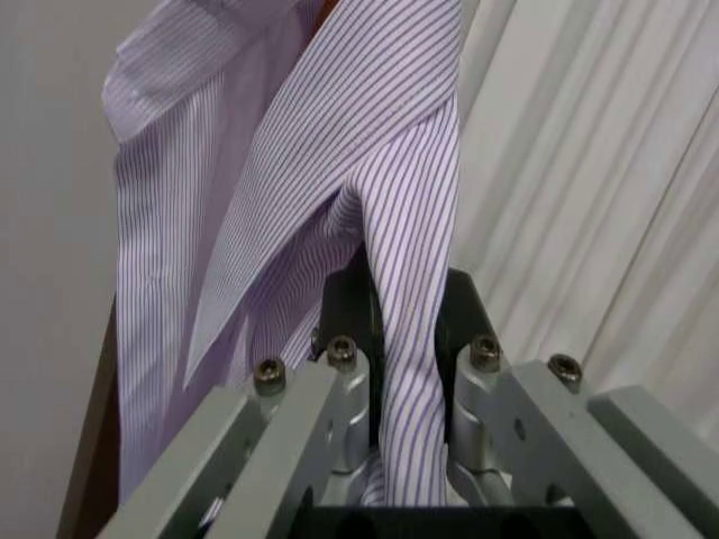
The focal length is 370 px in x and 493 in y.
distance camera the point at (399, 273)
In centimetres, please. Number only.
11.0
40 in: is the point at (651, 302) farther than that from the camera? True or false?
False.
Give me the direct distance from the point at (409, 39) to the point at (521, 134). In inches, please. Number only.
17.4
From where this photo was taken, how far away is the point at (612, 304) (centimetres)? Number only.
43.4
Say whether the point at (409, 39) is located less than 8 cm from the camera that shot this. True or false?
False.
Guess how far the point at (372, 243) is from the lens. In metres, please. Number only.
0.113
